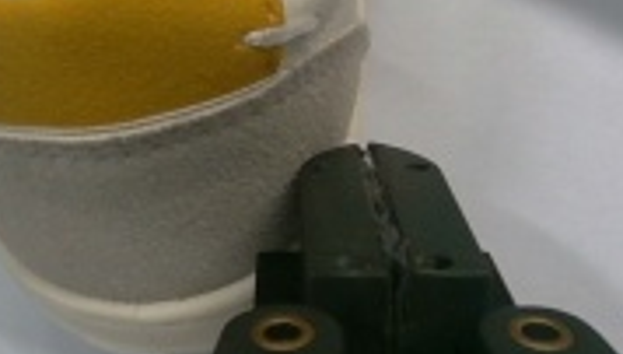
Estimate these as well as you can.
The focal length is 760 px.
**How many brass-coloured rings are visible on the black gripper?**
Two brass-coloured rings are visible on the gripper.

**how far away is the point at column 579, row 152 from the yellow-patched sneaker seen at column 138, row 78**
0.091 metres.

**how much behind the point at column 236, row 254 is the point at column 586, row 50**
0.054 metres.

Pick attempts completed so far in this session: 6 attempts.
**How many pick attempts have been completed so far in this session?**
6 attempts

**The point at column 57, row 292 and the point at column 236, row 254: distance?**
0.023 metres.

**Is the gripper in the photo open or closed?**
The gripper is closed.

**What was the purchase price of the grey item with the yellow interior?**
The photo cannot show its price.

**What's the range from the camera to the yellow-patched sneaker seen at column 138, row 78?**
0.077 metres.

